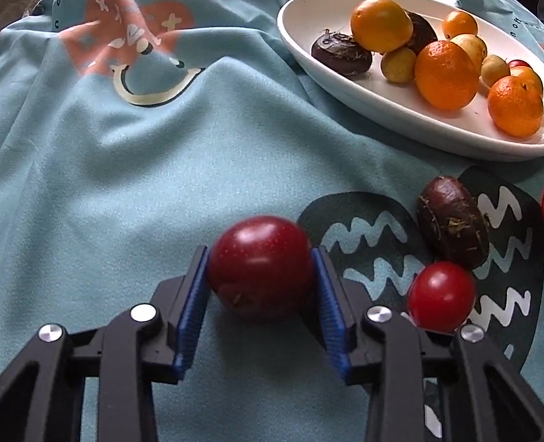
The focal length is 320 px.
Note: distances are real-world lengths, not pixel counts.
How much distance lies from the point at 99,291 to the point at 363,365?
0.108 meters

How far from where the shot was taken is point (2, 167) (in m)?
0.145

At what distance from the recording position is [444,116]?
0.177 m

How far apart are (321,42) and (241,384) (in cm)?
20.4

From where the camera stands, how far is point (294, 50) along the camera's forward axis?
166mm

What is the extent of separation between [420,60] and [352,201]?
10.5cm

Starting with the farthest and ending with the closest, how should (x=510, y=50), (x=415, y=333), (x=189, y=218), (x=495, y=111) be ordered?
(x=510, y=50)
(x=495, y=111)
(x=189, y=218)
(x=415, y=333)

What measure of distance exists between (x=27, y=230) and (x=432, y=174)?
202 mm

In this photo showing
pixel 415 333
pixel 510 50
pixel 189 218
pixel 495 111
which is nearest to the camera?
pixel 415 333

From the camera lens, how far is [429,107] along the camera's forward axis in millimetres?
181

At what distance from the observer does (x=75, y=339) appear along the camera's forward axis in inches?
2.94

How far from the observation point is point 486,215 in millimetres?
140

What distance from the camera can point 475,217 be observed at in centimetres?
10.8

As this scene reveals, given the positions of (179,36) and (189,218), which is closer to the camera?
(189,218)

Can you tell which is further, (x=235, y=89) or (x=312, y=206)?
(x=235, y=89)

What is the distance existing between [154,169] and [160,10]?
176 mm

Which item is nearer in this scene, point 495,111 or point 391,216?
point 391,216

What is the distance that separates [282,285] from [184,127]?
0.119 meters

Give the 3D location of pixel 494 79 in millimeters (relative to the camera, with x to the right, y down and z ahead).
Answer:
(167, -96, 175)

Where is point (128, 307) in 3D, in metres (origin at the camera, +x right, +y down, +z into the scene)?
(-0.058, 0.038, 0.120)

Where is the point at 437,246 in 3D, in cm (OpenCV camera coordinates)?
(6.9, 1.3, 12.1)

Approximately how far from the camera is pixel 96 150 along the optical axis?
6.01 inches

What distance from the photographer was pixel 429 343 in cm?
7.6
